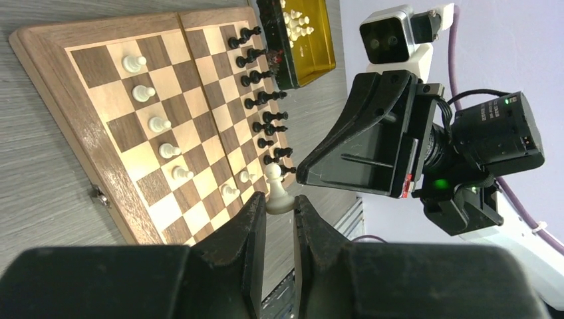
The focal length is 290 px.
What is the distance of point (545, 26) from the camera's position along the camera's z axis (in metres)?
0.56

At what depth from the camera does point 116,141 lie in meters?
0.26

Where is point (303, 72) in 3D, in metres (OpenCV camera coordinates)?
(0.043, -0.178, 0.573)

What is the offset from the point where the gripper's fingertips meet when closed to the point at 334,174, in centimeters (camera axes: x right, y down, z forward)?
(4.0, -0.8, 5.6)

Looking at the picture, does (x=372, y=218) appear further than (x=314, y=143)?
Yes

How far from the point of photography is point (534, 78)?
23.37 inches

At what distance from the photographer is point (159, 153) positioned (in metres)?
0.30

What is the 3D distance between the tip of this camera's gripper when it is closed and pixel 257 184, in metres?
0.28

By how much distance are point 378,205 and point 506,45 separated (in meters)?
0.50

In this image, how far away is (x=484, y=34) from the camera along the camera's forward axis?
24.25 inches

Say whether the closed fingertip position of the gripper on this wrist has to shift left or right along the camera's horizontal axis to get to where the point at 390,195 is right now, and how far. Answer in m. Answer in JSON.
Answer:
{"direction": "right", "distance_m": 0.087}

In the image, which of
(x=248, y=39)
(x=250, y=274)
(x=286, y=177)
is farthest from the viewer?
(x=286, y=177)

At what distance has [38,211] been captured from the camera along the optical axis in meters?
0.23

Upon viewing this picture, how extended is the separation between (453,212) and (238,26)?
0.35m

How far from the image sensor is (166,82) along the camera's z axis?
0.30 meters

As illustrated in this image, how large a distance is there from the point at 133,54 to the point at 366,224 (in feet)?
2.69

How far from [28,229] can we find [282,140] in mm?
341

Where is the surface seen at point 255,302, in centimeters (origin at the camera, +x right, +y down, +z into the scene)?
(-0.8, 4.1, 8.4)

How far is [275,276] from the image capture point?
518 millimetres

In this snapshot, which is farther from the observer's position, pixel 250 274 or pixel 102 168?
pixel 102 168

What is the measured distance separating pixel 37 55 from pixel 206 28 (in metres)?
0.18

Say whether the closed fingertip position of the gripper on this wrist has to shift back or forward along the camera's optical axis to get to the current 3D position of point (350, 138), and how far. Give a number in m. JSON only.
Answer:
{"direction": "forward", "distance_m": 0.057}

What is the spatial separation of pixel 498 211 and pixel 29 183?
0.46 m

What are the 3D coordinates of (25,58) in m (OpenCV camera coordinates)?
(-0.194, -0.078, 0.216)

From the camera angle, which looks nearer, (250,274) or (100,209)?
(250,274)

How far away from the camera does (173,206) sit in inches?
12.32

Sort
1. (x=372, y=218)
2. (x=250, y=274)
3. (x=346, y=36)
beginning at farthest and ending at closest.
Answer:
1. (x=372, y=218)
2. (x=346, y=36)
3. (x=250, y=274)
